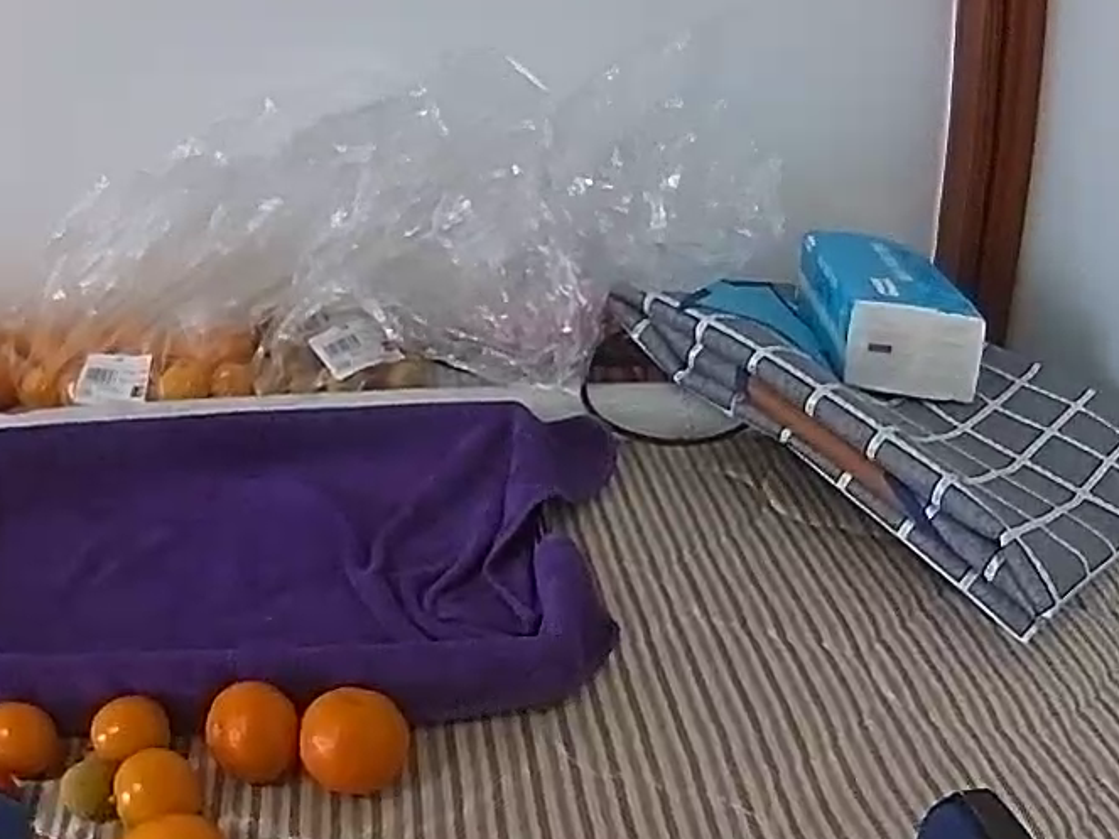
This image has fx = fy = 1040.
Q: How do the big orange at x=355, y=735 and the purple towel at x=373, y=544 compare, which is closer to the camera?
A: big orange
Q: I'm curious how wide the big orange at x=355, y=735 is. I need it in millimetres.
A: 41
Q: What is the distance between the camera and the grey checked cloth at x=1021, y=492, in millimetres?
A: 508
